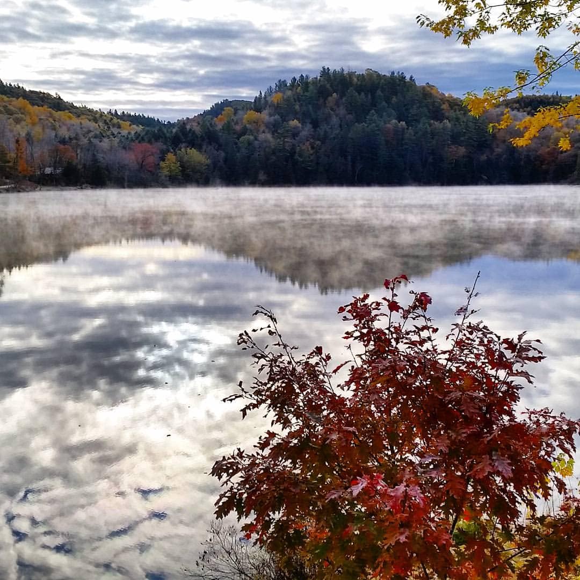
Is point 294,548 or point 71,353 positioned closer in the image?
point 294,548

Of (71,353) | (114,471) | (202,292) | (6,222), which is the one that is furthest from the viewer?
(6,222)

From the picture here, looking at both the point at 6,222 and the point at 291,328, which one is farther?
the point at 6,222

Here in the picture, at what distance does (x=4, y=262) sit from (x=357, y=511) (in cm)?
1897

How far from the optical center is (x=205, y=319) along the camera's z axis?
12062 millimetres

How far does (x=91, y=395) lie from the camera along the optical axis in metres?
7.98

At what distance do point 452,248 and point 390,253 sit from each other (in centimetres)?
296

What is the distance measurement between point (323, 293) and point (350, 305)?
381 inches

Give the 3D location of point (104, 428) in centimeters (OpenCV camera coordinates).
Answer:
(-217, 162, 700)

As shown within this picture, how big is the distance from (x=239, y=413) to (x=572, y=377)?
4758mm

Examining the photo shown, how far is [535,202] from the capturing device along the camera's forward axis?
5034 centimetres

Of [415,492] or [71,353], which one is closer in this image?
[415,492]

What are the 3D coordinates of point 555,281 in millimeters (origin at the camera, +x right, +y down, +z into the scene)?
(6956, -218, 15664)

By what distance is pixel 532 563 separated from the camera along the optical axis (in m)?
3.40

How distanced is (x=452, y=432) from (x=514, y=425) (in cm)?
37

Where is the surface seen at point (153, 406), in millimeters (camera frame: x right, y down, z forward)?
(-1746, 1492, 7641)

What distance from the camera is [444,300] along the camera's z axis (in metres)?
13.2

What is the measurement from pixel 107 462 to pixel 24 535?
1250 millimetres

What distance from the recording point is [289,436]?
3848 mm

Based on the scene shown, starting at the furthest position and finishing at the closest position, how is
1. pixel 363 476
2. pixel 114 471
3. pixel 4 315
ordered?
pixel 4 315, pixel 114 471, pixel 363 476

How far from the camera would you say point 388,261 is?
60.5 ft

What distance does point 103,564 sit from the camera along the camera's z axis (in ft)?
15.8

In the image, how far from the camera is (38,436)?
267 inches
